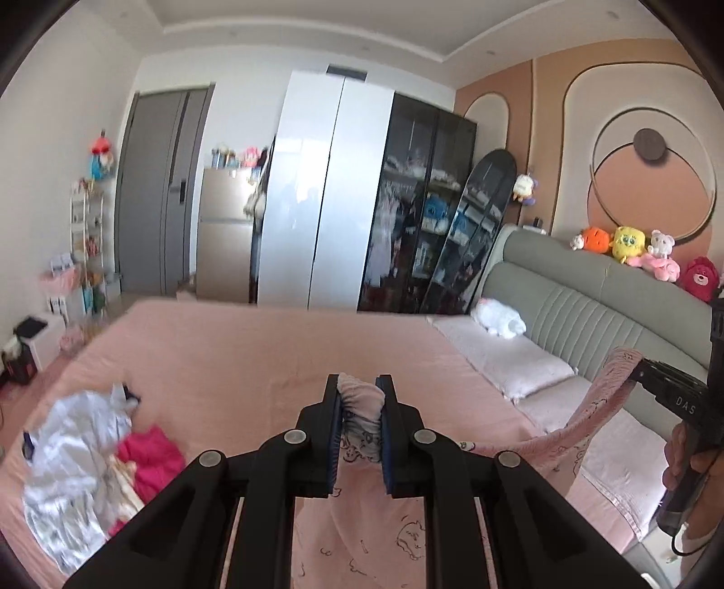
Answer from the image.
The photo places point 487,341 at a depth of 1.14 meters.
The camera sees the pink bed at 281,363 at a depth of 0.82 meters.
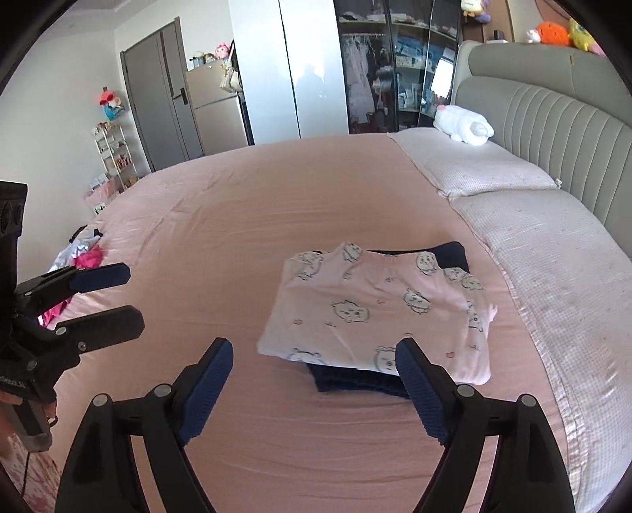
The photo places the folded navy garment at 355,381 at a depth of 0.24 meters.
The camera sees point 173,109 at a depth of 1.50 meters.
